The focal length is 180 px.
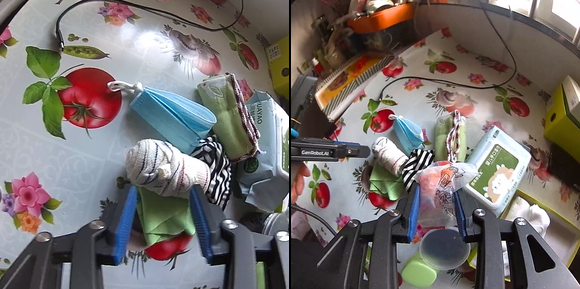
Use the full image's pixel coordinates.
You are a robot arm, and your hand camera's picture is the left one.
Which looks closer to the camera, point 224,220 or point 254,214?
point 224,220

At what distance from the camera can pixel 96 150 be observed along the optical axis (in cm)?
17.4

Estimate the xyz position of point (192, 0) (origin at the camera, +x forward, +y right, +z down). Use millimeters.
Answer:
(282, 90, -295)

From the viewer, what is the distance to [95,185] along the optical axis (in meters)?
0.168

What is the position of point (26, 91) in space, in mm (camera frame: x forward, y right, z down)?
(152, -119, -53)

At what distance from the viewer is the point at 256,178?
0.207m

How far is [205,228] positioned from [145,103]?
0.442 feet

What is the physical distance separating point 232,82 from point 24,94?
24.3 cm

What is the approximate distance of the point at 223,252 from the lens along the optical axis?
61 millimetres

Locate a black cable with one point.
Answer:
[132, 7]

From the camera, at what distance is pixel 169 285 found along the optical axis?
0.175m

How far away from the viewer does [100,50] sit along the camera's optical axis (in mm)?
189

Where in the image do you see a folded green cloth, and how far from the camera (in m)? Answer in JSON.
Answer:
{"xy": [165, 216], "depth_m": 0.176}

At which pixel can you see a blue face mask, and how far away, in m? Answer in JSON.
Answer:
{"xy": [171, 114], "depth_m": 0.181}

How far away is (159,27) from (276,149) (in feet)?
0.784

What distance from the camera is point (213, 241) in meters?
0.067

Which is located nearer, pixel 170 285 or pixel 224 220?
pixel 224 220

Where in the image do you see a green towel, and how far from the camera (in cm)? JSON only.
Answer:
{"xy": [228, 119], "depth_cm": 20.9}

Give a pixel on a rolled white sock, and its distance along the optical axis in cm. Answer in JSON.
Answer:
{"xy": [162, 166], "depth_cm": 14.7}

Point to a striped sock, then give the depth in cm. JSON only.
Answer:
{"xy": [218, 179], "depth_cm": 18.8}

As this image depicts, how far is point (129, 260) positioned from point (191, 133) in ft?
0.496

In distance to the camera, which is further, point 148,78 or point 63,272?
point 148,78

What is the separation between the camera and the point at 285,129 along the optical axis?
214 millimetres
